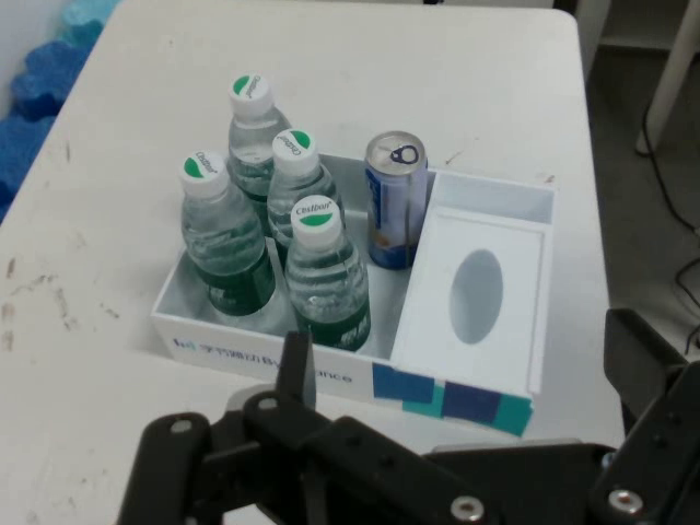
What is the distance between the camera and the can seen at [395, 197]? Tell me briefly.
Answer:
53.0 centimeters or so.
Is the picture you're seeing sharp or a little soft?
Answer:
A little soft
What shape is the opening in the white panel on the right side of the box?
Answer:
Oval
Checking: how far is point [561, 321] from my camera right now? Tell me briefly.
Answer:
Approximately 58.7 centimeters.
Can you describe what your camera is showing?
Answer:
A white box holding four water bottles and a drink can sits on a scuffed white table, with black gripper parts in the foreground.
